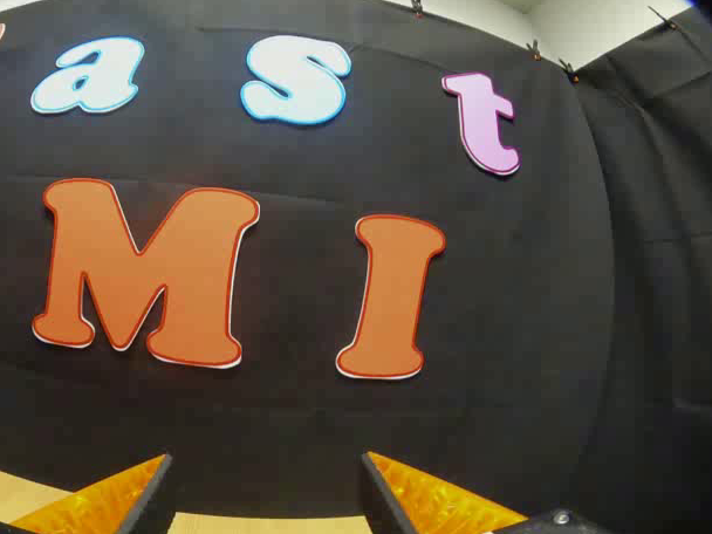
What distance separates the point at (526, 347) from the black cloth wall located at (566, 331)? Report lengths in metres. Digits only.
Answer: 0.148
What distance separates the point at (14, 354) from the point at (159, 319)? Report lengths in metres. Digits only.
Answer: 0.300
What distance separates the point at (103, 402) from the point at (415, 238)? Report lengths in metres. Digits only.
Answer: 0.648
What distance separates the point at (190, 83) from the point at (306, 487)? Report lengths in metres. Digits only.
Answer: 0.911
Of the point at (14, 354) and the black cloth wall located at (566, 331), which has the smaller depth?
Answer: point at (14, 354)
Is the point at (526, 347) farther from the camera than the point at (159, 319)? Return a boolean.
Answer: True
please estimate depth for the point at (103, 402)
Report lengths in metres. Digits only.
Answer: 0.488
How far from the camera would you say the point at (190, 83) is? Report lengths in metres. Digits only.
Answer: 0.594
